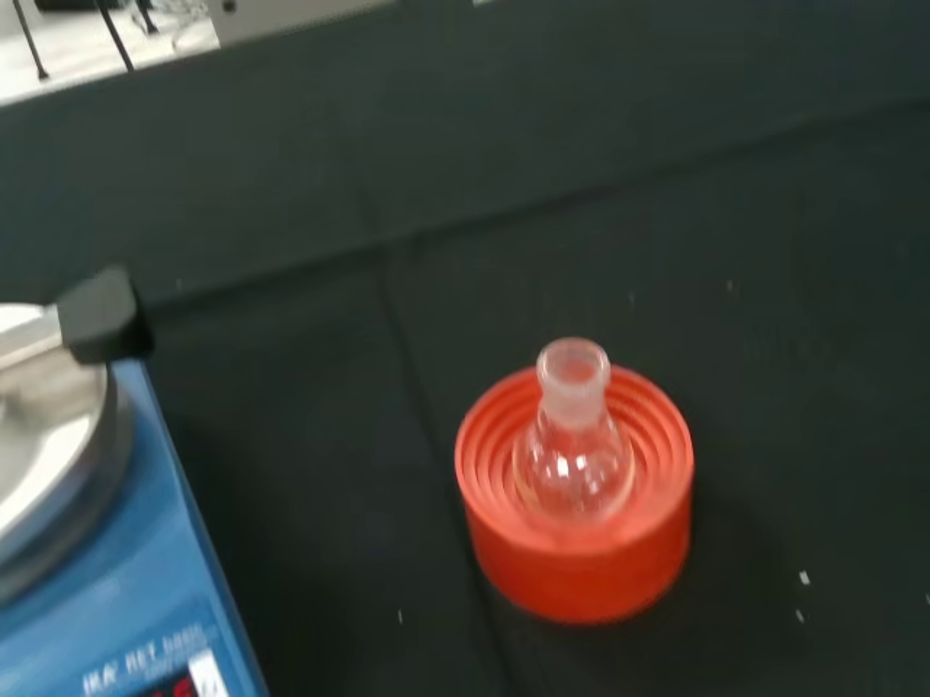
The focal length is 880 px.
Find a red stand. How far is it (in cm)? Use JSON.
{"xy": [579, 548], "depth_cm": 32.5}
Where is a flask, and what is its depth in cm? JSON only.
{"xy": [573, 446], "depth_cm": 33.8}
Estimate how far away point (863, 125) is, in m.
0.57
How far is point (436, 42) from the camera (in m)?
0.73
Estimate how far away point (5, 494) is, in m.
0.32
